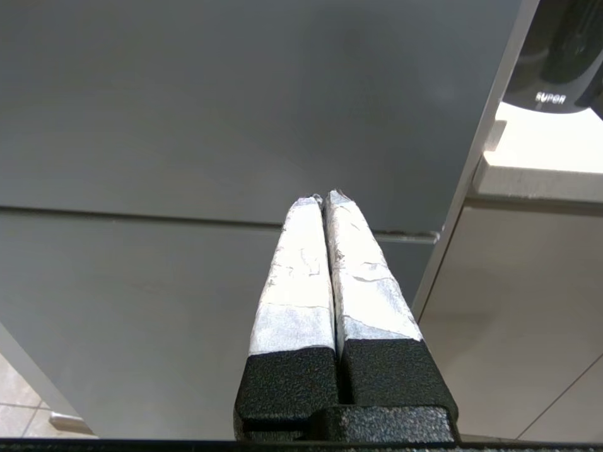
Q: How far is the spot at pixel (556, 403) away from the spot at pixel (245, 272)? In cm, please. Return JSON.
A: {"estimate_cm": 75}
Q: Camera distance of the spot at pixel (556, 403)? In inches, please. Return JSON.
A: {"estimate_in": 33}
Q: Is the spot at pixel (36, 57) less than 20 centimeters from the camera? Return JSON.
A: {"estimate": false}
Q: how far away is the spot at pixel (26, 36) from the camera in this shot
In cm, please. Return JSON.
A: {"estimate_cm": 29}
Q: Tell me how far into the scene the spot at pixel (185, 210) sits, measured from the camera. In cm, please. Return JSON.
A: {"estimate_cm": 40}
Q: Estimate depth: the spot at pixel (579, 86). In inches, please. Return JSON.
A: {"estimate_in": 20}
